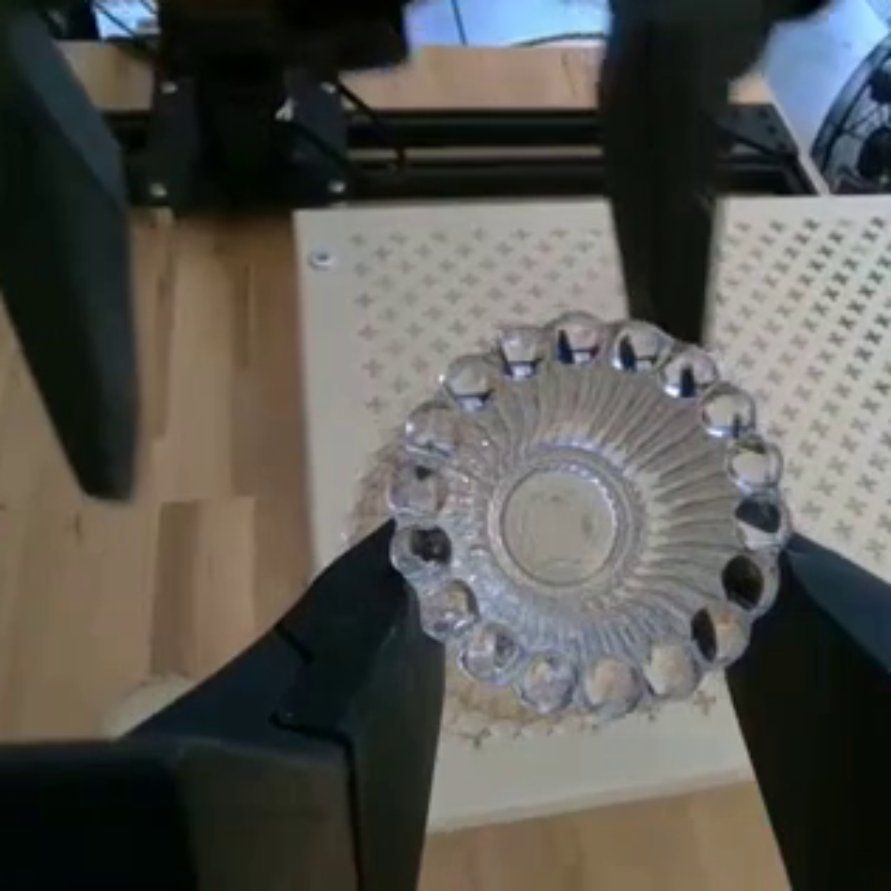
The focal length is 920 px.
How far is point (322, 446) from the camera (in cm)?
29.1
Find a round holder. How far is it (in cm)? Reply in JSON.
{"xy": [593, 523], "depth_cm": 8.9}
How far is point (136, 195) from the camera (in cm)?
56.1
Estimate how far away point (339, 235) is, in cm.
35.4
